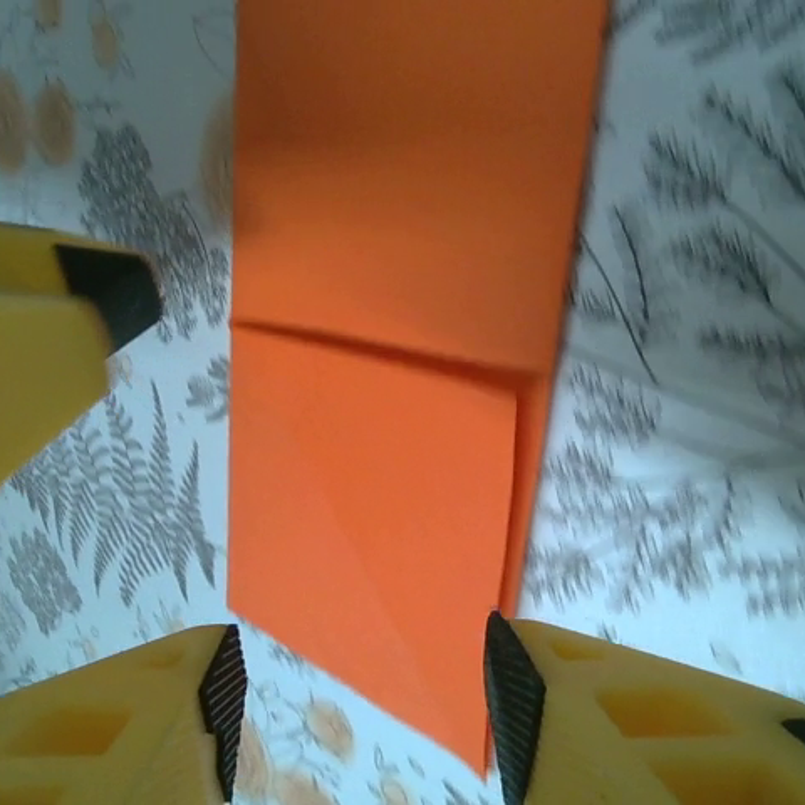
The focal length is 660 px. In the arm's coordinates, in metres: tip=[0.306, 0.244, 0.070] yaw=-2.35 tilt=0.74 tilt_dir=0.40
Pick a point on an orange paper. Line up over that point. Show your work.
Orange paper: at (411, 138)
Going straight down, the gripper lands at: (544, 531)
Error right in the picture ~ -0.031 m
Error up in the picture ~ 0.083 m
Picture right, in the arm's axes = (cos(yaw), sin(yaw)) = (cos(-2.35), sin(-2.35)) = (-0.703, -0.711)
Picture up, in the arm's axes = (-sin(yaw), cos(yaw)) = (0.711, -0.703)
Move = error right * picture right + error up * picture up = -0.031 * (-0.703, -0.711) + 0.083 * (0.711, -0.703) = (0.081, -0.036) m
Goal = tip + move = (0.306, 0.244) + (0.081, -0.036) = (0.387, 0.208) m
Length of the move = sqrt(0.081**2 + (-0.036)**2) = 0.089 m
Lined up to begin with (within 0.02 m)? 0.089 >= 0.02, so no
